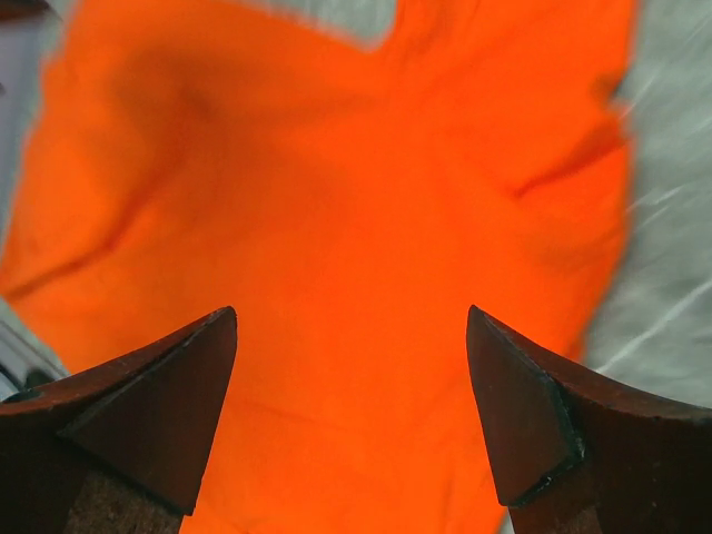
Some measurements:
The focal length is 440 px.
Relative to the gripper, the orange cloth at (226,155) is on the left.
Only counting the approach direction, the orange cloth at (226,155) is forward of the fingertip plane by 0.248 metres.
